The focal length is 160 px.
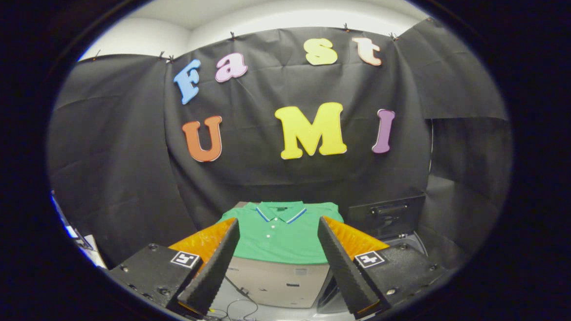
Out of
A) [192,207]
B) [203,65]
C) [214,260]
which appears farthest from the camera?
[192,207]

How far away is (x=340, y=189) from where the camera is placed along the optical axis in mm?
938

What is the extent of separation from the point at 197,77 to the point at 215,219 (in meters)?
1.235

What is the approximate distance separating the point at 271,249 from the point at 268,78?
90.4 cm

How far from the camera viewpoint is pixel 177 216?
87.0 centimetres

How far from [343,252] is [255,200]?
994mm

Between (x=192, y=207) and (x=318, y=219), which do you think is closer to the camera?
(x=318, y=219)

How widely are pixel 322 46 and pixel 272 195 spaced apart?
112.5 centimetres

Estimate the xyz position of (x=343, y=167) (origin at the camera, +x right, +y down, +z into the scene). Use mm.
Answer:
(346, 51, 898)

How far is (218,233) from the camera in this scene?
105 millimetres

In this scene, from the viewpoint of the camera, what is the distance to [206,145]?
37.01 inches

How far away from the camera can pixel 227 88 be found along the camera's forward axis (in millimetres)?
832

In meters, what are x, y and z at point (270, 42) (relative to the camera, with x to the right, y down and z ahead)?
(-0.090, -0.843, 0.703)

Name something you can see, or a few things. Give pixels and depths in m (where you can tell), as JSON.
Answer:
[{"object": "green polo shirt", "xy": [281, 235], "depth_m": 0.366}, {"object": "pale box", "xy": [277, 283]}, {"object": "recessed handle", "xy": [386, 219]}]

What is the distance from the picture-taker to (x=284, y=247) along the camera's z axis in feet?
1.028

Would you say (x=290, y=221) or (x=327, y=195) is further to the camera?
(x=327, y=195)

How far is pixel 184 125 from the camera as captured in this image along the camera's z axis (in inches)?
35.96

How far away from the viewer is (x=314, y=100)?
792 millimetres
